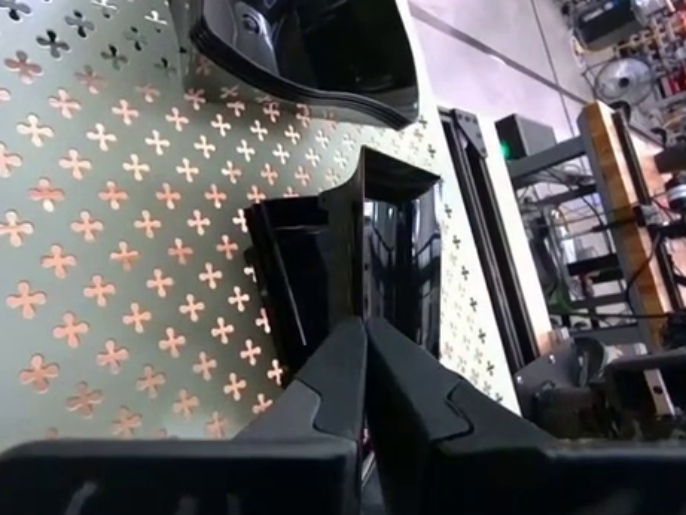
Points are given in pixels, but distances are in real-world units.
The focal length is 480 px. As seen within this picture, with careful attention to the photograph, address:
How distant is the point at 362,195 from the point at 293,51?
0.289 ft

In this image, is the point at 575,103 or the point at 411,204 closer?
the point at 411,204

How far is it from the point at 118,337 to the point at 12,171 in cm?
4.7

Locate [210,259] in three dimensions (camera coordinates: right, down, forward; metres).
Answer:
(-0.039, 0.001, 0.141)

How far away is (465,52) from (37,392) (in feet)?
10.709

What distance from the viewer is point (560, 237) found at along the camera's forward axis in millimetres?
2800

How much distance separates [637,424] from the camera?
363 mm

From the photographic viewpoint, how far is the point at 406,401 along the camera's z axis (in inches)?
2.80

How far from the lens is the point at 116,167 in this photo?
0.130 meters

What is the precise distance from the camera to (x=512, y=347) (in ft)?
1.865

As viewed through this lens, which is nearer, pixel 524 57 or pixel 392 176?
pixel 392 176

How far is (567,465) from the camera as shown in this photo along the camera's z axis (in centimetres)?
3.6

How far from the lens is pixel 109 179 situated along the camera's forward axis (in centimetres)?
12.8

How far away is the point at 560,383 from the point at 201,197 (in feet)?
1.970

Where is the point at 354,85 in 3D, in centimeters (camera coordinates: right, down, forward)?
(0.4, -6.4, 17.9)

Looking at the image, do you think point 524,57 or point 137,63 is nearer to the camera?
point 137,63

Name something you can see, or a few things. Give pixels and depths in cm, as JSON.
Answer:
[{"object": "plate", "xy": [399, 256], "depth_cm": 13.8}]

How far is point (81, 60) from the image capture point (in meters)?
0.133
